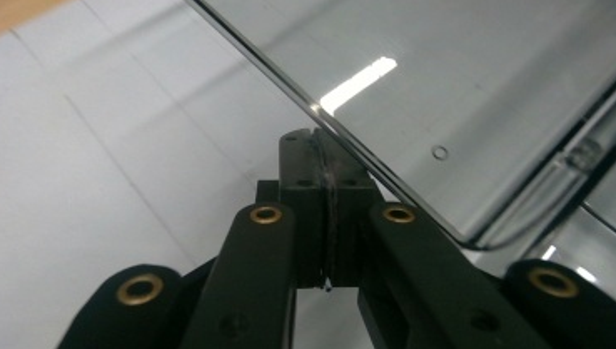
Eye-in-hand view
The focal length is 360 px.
1. From where this photo was taken, how far away is the point at (286, 84)?
5.6 inches
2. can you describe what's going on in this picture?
a black two-fingered gripper reaches in from the bottom, with its tips at the rim of something clear, maybe a glass or plastic container. underneath is a pale floor or surface with thin lines across it, and a bright light is reflected in the clear material.
3. Estimate depth: the point at (454, 84).
5.7 inches
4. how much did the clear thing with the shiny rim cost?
can't tell from the photo
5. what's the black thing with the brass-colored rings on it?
a robot gripper
